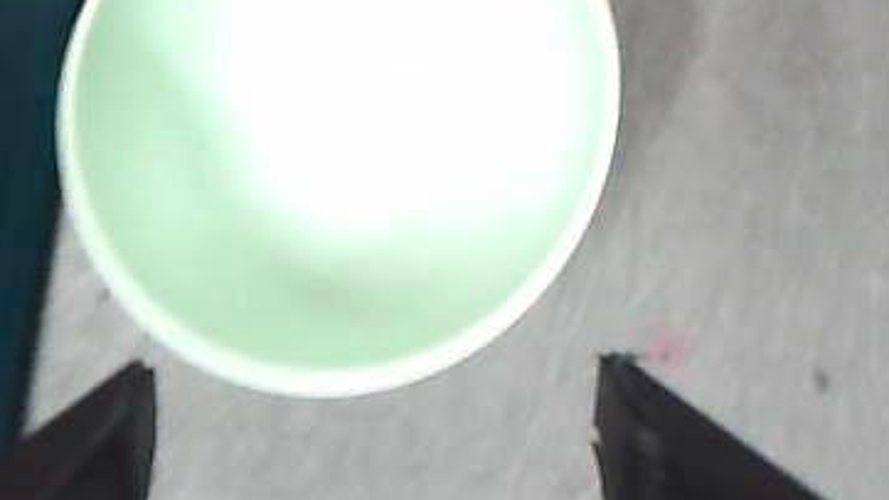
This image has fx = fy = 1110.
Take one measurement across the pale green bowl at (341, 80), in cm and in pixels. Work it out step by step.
Actual size ≈ 13.8 cm
Edges: (60, 107), (616, 107)
Size in the image = 616 - 60 = 556 px
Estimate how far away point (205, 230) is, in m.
0.311
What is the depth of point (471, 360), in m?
0.300
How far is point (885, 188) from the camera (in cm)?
28.2
